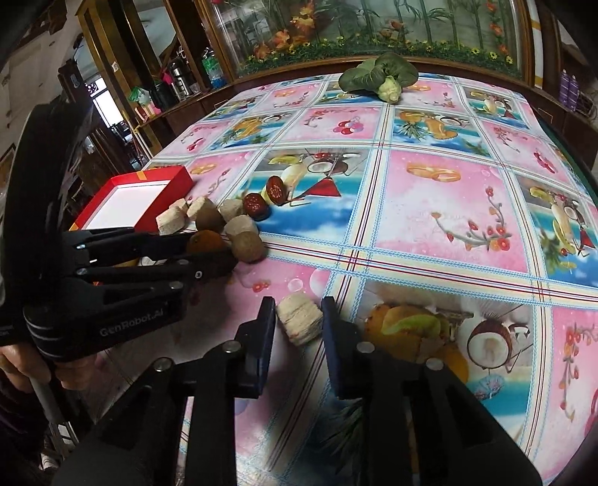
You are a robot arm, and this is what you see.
- For this image, determine the depth of the point at <236, 270>. Answer in a sentence.
- The point at <236, 270> appears at a camera distance of 164 mm.
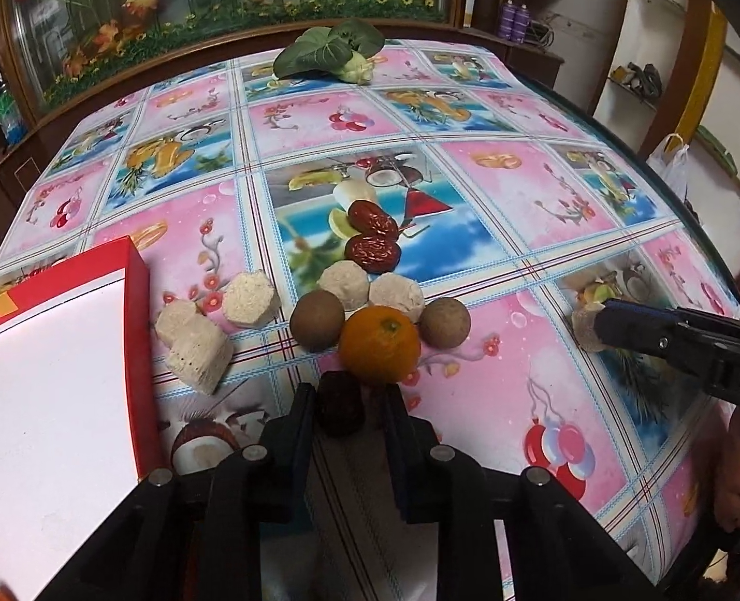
- For this image, determine the depth of the point at <234, 361>. Answer in a sentence.
- The point at <234, 361> appears at a camera distance of 133 mm.
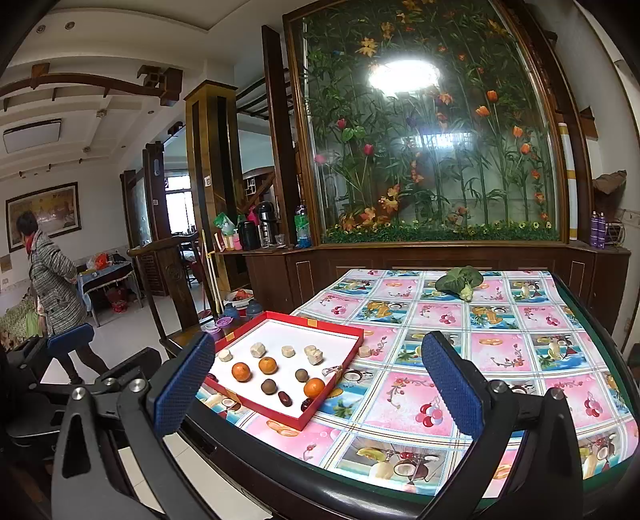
- For this image, determine the depth of the point at <235, 293>. Answer in a sentence.
- The point at <235, 293> appears at a camera distance of 2217 mm.
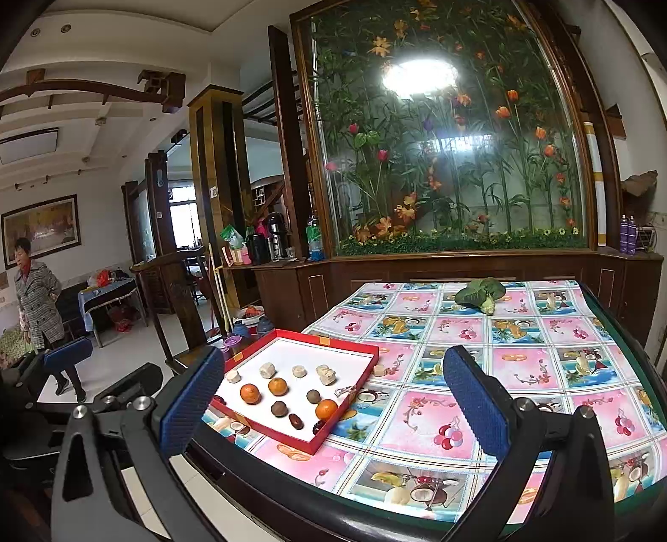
- For this image, determine the depth of the point at <376, 251>. Answer in a sentence.
- The point at <376, 251> appears at a camera distance of 1693 mm.
